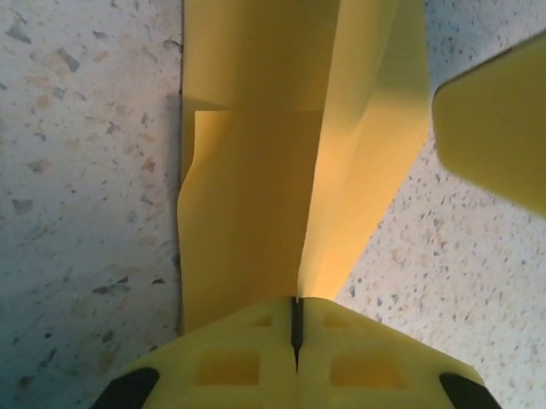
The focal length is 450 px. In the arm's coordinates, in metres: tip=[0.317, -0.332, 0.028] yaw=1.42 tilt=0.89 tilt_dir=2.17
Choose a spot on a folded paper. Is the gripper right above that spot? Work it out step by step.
Folded paper: pixel (271, 56)
Going straight down, the gripper lands at: (250, 306)
Offset right in the image ≈ 0.003 m
Offset up in the image ≈ 0.060 m
Image right, in the arm's axes = (cos(yaw), sin(yaw)) = (cos(1.42), sin(1.42)) = (0.150, 0.989)
Image up, in the arm's axes = (-sin(yaw), cos(yaw)) = (-0.989, 0.150)
Move = offset right × image right + offset up × image up = 0.003 × (0.150, 0.989) + 0.060 × (-0.989, 0.150) = (-0.059, 0.012) m
Target = tip + move = (0.317, -0.332) + (-0.059, 0.012) = (0.258, -0.320) m
Distance to move = √((-0.059)² + 0.012²) = 0.060 m
Lined up (within 0.02 m)? 0.060 ≥ 0.02, so no
